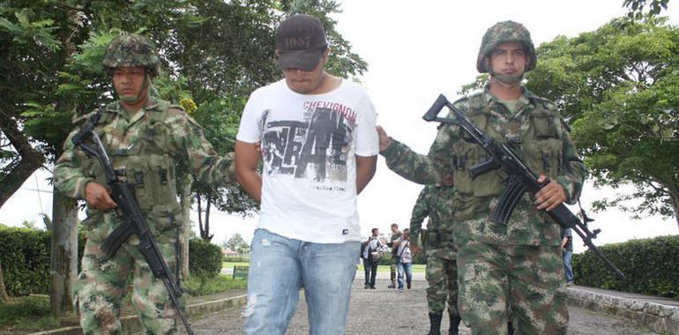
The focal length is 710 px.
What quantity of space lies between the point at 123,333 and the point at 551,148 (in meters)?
6.02

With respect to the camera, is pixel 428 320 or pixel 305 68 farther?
pixel 428 320

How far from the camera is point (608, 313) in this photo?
41.6 ft

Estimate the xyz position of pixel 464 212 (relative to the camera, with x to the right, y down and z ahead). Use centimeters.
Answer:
(73, 26, 414)

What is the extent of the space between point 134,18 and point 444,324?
5.69 metres

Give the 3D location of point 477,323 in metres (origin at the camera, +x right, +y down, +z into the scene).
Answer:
(0.75, 0.85, 3.84)

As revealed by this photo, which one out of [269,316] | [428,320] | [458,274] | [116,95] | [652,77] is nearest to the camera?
[269,316]

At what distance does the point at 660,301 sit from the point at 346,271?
408 inches

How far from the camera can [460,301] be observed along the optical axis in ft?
13.0

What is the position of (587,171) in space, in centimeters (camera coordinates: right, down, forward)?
(980, 16, 2786)

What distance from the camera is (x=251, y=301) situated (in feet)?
10.1

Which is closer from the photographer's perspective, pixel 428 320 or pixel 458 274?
pixel 458 274

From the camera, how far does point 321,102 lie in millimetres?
3369

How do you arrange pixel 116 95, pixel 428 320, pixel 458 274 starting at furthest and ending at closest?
pixel 428 320, pixel 116 95, pixel 458 274

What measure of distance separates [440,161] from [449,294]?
142 inches

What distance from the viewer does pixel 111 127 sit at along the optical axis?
14.6 feet

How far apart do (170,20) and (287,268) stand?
5.63m

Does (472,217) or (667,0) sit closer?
(472,217)

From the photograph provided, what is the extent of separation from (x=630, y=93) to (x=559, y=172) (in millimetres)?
23084

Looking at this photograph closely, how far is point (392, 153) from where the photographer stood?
12.8 feet

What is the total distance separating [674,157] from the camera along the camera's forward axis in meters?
22.2

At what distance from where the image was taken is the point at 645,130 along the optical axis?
11.0 meters

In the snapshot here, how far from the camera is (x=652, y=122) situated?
25.6 feet
